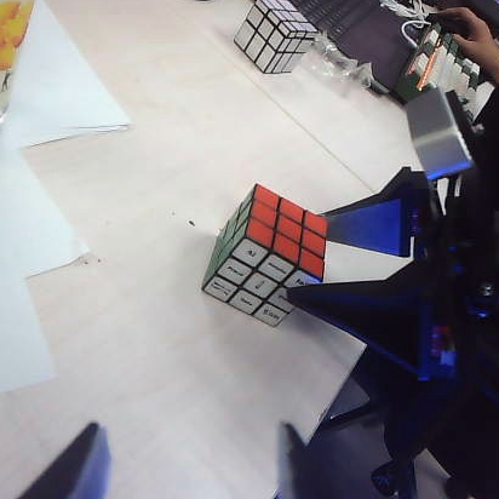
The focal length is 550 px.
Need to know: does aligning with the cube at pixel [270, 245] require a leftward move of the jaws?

nope

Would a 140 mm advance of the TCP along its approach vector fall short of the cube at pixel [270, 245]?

yep

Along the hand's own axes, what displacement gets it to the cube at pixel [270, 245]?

right by 23 mm, then down by 97 mm, then forward by 210 mm

